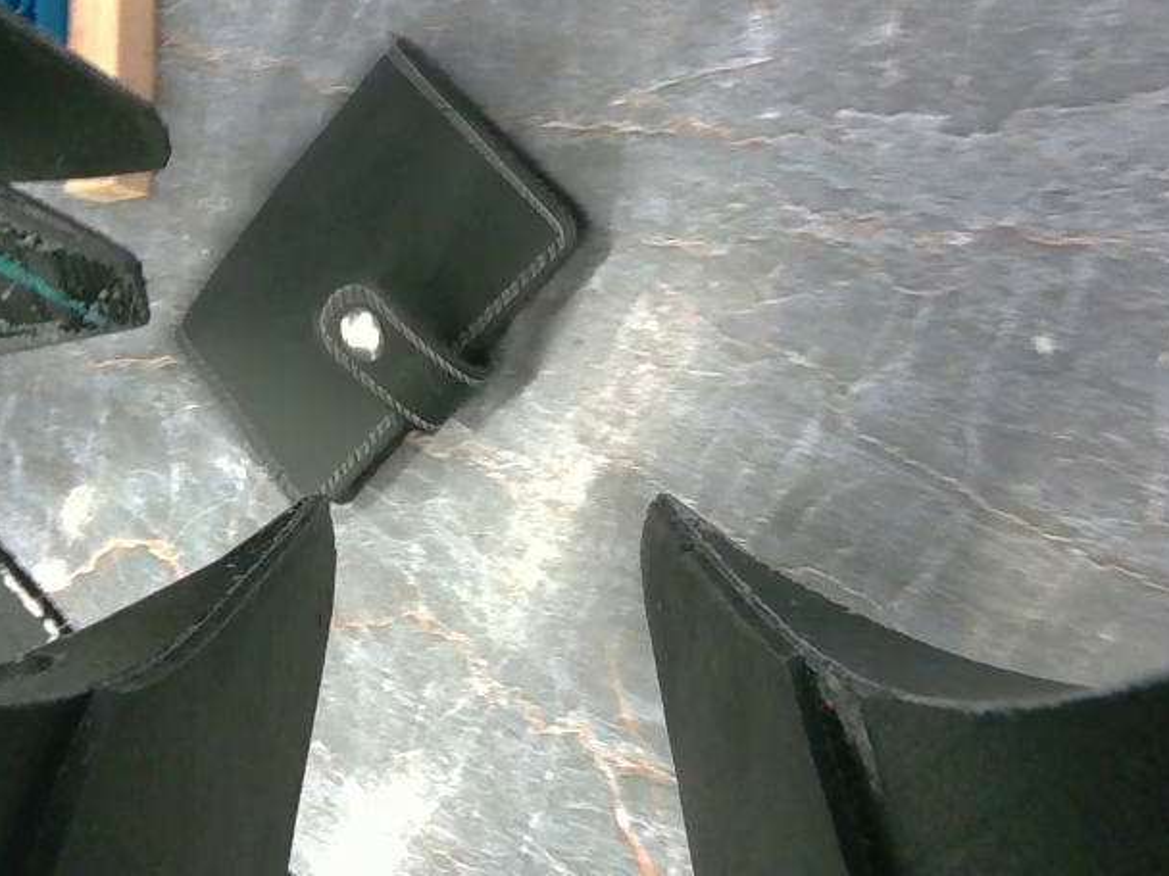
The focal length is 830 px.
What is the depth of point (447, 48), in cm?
21.9
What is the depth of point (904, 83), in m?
0.169
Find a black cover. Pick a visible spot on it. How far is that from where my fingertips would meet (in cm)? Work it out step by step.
Where the fingertips would meet: at (486, 511), depth ≈ 15.0 cm
Black cover: at (412, 227), depth ≈ 20.6 cm
Ahead = object depth - fingertip depth = 20.6 - 15.0 = 5.6 cm
Right of the fingertips ≈ -1.9 cm
Down from the fingertips ≈ -6.4 cm
Total distance = sqrt(ahead^2 + right^2 + down^2) = sqrt(5.6^2 + (-1.9)^2 + (-6.4)^2) = 8.7 cm
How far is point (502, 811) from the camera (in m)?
0.210
